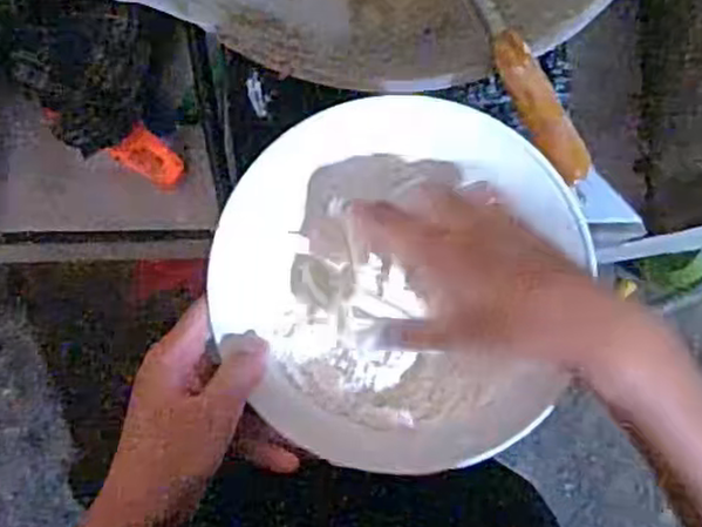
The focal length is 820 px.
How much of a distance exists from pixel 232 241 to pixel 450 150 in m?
0.125

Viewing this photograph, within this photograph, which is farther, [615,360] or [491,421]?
[491,421]

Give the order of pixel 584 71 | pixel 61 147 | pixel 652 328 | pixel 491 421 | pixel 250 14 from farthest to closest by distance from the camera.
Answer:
pixel 584 71 > pixel 61 147 > pixel 250 14 > pixel 491 421 > pixel 652 328

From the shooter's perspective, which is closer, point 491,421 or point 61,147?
point 491,421

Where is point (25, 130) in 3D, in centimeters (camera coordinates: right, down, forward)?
(-29.4, -12.0, 70.7)

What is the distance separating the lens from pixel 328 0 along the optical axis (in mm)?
611

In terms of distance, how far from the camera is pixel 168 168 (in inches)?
29.19

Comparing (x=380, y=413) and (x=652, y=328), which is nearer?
(x=652, y=328)

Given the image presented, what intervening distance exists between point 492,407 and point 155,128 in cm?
44.2

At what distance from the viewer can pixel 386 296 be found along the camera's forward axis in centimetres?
45.9

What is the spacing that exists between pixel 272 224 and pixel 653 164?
470 millimetres

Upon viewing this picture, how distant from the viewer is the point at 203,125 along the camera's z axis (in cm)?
73.7

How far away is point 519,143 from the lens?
1.408 feet

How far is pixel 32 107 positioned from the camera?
700mm

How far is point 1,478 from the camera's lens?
129.2cm

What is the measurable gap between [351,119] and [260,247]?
83 millimetres

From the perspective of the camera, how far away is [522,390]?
0.431 metres

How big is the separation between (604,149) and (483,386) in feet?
1.423

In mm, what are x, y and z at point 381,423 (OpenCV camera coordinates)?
(15, 81, 422)

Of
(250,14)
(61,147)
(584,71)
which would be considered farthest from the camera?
(584,71)

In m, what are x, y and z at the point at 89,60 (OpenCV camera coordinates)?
(-0.233, -0.181, 0.704)

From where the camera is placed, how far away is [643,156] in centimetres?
78.6

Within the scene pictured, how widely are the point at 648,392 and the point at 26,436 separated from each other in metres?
1.185
